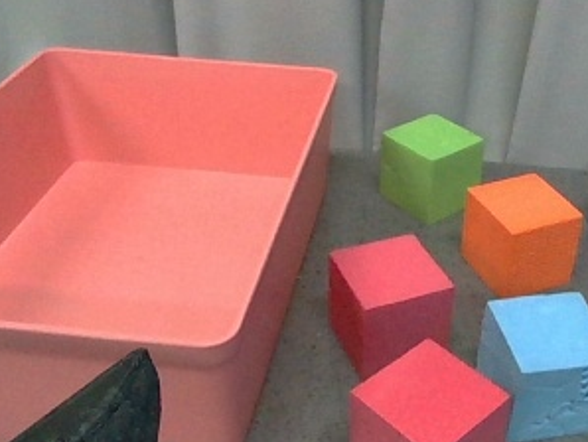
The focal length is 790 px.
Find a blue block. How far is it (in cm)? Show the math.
Pixel: (549, 354)
Endpoints: (538, 294), (558, 434)
Span in the image = √((558 − 538)² + (434 − 294)²) = 141 px
Physical span ≈ 8.1 cm
Distance = focal length × physical span / span in the image = 790 × 8.1 / 141 = 45.4 cm
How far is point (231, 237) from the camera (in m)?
0.604
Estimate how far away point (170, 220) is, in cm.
62.0
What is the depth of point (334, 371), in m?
0.493
